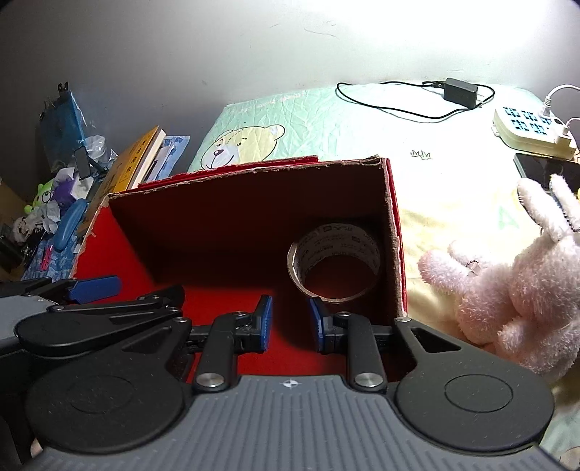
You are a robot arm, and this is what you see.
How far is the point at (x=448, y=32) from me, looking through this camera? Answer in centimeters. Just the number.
35
